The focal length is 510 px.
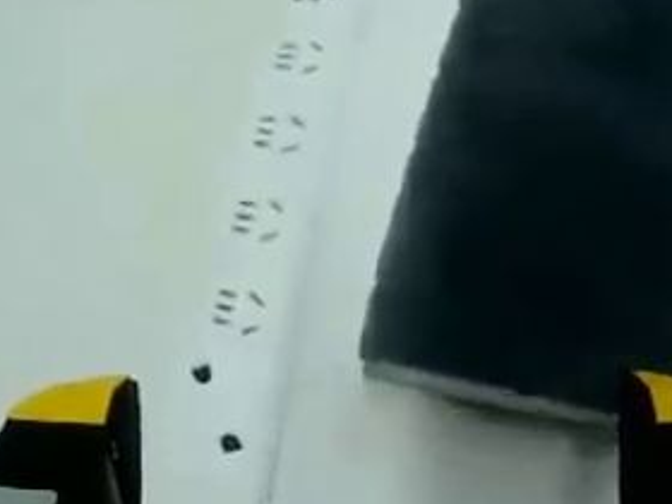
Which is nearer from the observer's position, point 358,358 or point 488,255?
point 488,255

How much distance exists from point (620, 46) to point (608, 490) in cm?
19.0

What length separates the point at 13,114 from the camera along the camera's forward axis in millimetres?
291

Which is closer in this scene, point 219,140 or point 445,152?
point 445,152

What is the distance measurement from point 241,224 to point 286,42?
0.10 metres

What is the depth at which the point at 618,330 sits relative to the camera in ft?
0.54

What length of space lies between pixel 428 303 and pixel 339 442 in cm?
7.3

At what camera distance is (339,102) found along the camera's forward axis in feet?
0.77

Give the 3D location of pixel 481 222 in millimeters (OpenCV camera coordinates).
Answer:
(54, -10, 184)

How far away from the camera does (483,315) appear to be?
177 mm

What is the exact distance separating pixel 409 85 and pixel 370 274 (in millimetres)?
90

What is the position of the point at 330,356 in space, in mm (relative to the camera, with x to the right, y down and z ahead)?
(-3, 44, 213)

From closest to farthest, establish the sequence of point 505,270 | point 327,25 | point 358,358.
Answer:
1. point 505,270
2. point 358,358
3. point 327,25

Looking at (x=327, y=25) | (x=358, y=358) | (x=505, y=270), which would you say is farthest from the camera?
(x=327, y=25)

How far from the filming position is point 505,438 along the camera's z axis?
0.19m

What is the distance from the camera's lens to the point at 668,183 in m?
0.17

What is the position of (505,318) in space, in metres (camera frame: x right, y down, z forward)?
(0.060, 0.025, 0.175)

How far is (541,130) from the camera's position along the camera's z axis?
0.18 metres

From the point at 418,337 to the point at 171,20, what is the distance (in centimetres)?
22.9

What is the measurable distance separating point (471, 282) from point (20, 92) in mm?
315

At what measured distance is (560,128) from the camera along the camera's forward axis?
7.17 inches

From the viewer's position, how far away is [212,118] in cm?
24.9

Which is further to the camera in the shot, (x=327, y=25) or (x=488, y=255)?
(x=327, y=25)
